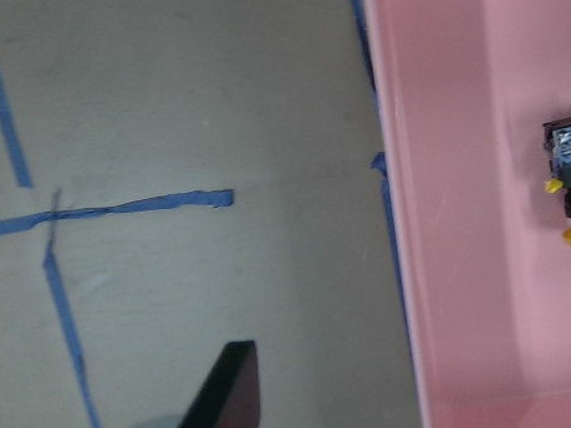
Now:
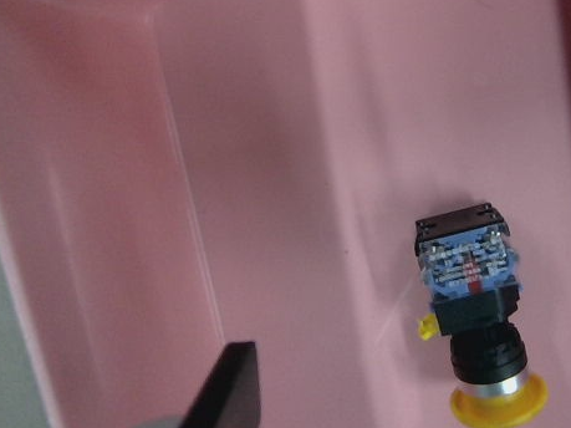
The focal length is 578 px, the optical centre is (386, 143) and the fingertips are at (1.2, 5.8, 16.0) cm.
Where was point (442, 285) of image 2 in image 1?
[566, 156]
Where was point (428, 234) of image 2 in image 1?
[557, 126]
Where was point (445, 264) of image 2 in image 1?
[569, 143]
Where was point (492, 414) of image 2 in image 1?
out of view
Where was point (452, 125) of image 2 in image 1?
[569, 63]
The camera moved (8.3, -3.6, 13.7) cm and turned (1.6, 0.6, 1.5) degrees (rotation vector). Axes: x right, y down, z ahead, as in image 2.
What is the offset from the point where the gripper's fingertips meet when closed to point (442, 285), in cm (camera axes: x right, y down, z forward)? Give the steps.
Same point in image 1: (566, 156)
Lens distortion: small
With the camera's turn undone = (566, 156) rotated by (-1.6, -0.6, -1.5) degrees = (560, 167)
Disparity in x = 560 - 442 = 118 px
Pixels from centre = 560 - 386 = 174 px
Depth = (focal length · move right - pixels from centre · move ahead) / disparity = (578 · 8.3 - 174 · 13.7) / 118 = (4797.4 - 2383.8) / 118 = 2413.6 / 118 = 20.5 cm
Right of the camera = (x - centre x) · depth / focal length = (442 - 386) · 20.5 / 578 = 2.0 cm
Down from the camera = (y - centre y) · depth / focal length = (285 - 143) · 20.5 / 578 = 5.0 cm
From the fingertips = (right, down, depth) - fingertips = (2.0, 5.0, 20.5) - (1.2, 5.8, 16.0) = (0.8, -0.8, 4.5) cm
Between the fingers? no
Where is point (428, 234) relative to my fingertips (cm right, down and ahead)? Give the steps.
Same point in image 1: (557, 126)
Lens distortion: small
With the camera's turn undone = (557, 126) rotated by (-1.6, -0.6, -1.5) degrees = (550, 138)
Disparity in x = 550 - 428 = 122 px
Pixels from centre = 550 - 386 = 164 px
Depth = (focal length · move right - pixels from centre · move ahead) / disparity = (578 · 8.3 - 164 · 13.7) / 122 = (4797.4 - 2246.8) / 122 = 2550.6 / 122 = 20.9 cm
Right of the camera = (x - centre x) · depth / focal length = (428 - 386) · 20.9 / 578 = 1.5 cm
Down from the camera = (y - centre y) · depth / focal length = (234 - 143) · 20.9 / 578 = 3.3 cm
From the fingertips = (right, down, depth) - fingertips = (1.5, 3.3, 20.9) - (1.2, 5.8, 16.0) = (0.3, -2.5, 4.9) cm
Between the fingers? no
